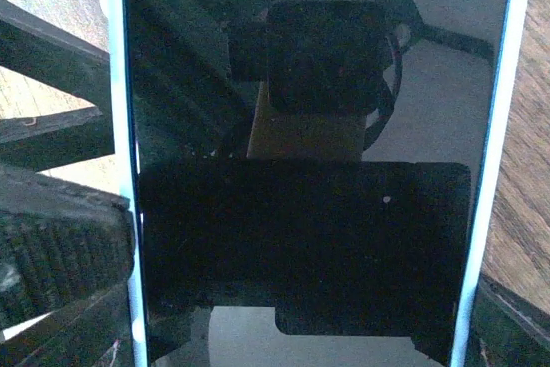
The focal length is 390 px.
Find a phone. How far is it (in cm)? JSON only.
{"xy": [313, 65], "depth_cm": 7.1}
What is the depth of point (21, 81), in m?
0.207
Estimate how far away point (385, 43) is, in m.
0.070
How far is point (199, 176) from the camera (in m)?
0.076
